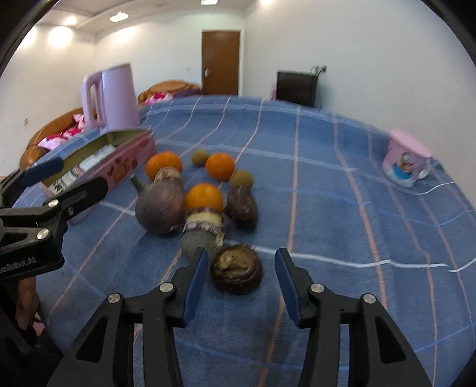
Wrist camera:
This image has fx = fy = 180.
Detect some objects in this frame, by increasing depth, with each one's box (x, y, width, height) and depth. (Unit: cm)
1. dark brown tuber: [210, 244, 53, 50], 11.2 cm
2. dark brown tuber: [224, 185, 34, 44], 15.1 cm
3. orange fruit: [185, 183, 38, 28], 15.8 cm
4. small green fruit: [229, 169, 25, 19], 19.9 cm
5. orange fruit: [145, 151, 38, 30], 20.1 cm
6. orange fruit: [205, 152, 30, 29], 21.3 cm
7. pink rectangular box: [40, 127, 115, 97], 23.5 cm
8. small green fruit: [191, 149, 19, 18], 24.5 cm
9. pink plastic pitcher: [82, 64, 58, 66], 36.9 cm
10. black television: [276, 71, 42, 36], 139.8 cm
11. brown leather sofa: [138, 80, 63, 25], 299.0 cm
12. brown wooden door: [202, 31, 38, 64], 299.5 cm

